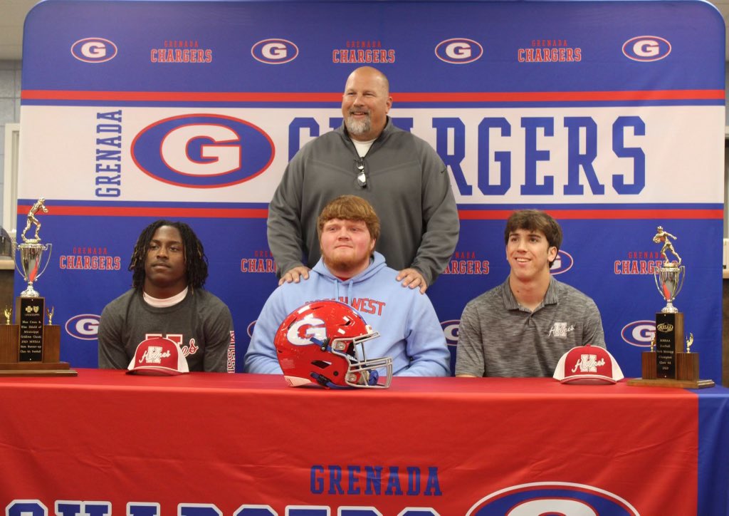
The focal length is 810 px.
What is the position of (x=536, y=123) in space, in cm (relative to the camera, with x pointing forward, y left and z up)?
(403, -85, 67)

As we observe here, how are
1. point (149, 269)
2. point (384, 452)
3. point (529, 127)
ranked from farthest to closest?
point (529, 127), point (149, 269), point (384, 452)

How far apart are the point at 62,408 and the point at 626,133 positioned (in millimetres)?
2975

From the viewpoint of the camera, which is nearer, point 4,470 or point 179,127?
point 4,470

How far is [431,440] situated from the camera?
80.2 inches

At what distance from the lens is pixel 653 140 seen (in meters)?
3.97

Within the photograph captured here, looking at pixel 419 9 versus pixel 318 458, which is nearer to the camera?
pixel 318 458

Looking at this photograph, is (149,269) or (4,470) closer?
(4,470)

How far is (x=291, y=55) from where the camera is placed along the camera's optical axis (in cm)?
408

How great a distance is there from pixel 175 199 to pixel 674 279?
255 cm

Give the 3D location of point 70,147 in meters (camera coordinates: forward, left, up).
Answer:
(4.11, 1.49, 0.56)

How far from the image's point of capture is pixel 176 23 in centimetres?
410

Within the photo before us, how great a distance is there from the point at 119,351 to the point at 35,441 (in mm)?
1236

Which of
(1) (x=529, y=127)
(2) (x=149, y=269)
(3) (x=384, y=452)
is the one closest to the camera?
(3) (x=384, y=452)

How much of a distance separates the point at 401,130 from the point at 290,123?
606mm

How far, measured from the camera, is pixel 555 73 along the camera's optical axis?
4.01m

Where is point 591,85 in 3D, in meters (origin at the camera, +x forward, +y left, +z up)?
(4.00, -1.12, 0.85)

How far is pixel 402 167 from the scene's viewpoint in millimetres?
3760

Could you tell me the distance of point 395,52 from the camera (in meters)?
4.04

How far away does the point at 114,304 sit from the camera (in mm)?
3359

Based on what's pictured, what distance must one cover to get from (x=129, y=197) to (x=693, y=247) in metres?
2.79

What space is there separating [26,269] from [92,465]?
0.76m

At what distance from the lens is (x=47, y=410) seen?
2.09 m
